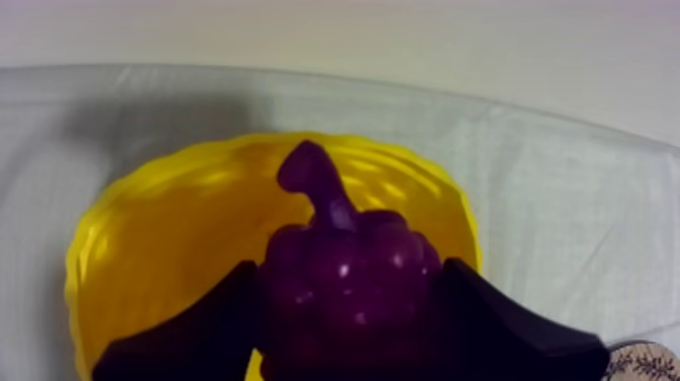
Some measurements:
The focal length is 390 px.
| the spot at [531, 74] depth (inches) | 11.8 |
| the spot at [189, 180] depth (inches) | 6.5 |
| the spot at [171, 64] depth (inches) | 11.0 |
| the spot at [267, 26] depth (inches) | 10.4 |
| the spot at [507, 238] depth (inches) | 11.5 |
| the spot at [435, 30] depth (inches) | 10.9 |
